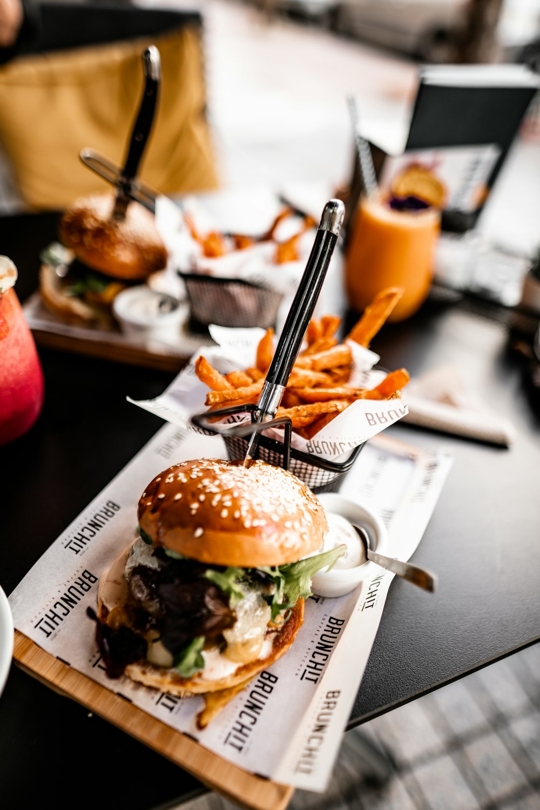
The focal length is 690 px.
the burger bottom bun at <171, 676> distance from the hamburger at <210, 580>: 0.056 m
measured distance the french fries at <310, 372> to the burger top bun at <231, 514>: 0.146 m
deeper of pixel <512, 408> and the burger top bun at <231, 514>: pixel <512, 408>
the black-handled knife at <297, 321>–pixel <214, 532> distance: 0.128 m
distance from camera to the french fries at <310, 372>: 0.473 m
